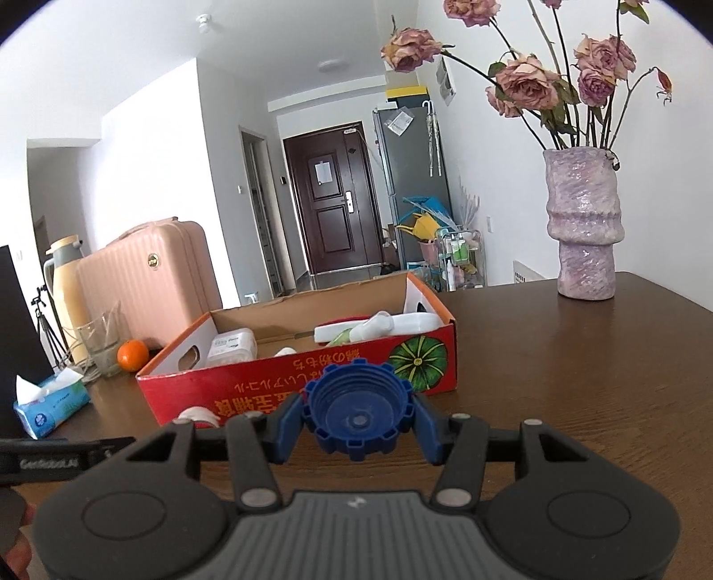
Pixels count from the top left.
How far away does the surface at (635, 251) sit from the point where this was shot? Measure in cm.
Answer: It's 52.3 centimeters away.
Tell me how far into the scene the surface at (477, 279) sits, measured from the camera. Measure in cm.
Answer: Its depth is about 202.8 centimeters.
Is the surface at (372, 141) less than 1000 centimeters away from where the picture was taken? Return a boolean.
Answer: true
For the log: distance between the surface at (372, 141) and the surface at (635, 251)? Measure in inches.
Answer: Roughly 176.8 inches in a straight line.
